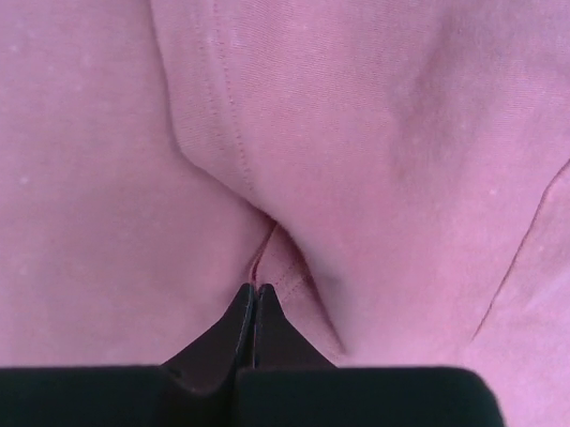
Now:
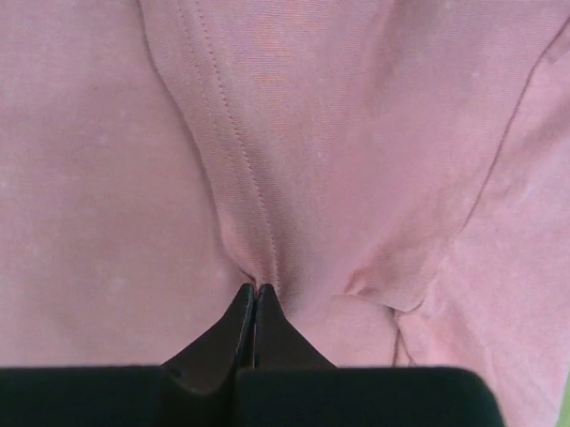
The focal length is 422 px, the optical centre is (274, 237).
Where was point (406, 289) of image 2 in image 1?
hidden
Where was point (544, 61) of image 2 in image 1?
[559, 181]
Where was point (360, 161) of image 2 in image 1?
[375, 269]
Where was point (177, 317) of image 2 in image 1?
hidden
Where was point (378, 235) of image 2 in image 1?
[388, 339]
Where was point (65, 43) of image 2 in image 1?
[96, 145]
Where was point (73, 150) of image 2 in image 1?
[94, 244]
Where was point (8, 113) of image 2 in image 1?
[33, 207]
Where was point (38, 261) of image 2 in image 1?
[49, 346]
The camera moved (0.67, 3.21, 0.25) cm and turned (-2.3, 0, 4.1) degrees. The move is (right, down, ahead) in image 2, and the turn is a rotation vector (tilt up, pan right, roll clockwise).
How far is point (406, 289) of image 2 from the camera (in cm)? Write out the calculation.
Same point in image 1: hidden, so can't triangulate
Estimated depth ≈ 17.0 cm
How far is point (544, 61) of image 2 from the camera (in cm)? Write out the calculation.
Same point in image 1: (559, 181)
Lens distortion: small
With the camera's turn undone = (559, 181) rotated by (2.3, 0, -4.1) degrees = (556, 143)
Disparity in y = 143 - 61 = 82 px
Pixels from centre = 143 - 237 = -94 px
Depth = (focal length × move down - pixels from centre × move ahead) / disparity = (422 × 3.21 - (-94) × 0.25) / 82 = (1354.62 - (-23.5)) / 82 = 1378.12 / 82 = 16.8 cm
